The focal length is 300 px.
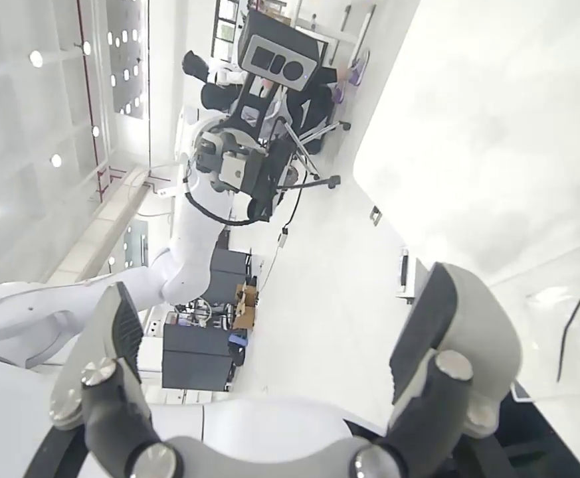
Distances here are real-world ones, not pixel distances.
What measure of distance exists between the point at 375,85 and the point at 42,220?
636.0cm

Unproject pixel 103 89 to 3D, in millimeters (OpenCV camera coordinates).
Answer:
(-4195, -3309, 6612)

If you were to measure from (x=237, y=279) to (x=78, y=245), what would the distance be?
410.3 cm

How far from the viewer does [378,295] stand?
64.81 inches

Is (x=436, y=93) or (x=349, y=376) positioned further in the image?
(x=349, y=376)

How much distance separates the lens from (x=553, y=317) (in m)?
0.252

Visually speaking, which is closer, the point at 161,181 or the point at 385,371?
the point at 385,371

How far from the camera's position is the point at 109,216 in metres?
6.640

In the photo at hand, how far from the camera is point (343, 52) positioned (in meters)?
2.776

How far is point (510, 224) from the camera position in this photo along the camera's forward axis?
11.99 inches

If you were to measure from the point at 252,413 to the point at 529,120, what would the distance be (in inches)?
17.50

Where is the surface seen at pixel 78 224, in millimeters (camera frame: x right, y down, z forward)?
(-4743, -294, 6314)

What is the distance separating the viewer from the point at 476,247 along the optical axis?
13.13 inches

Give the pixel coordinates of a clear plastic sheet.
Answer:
(536, 304)

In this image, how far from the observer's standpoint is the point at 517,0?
35.9cm

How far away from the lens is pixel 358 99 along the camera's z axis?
7.800 feet

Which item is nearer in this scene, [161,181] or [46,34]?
[46,34]

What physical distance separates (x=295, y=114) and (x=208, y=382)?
4978 millimetres
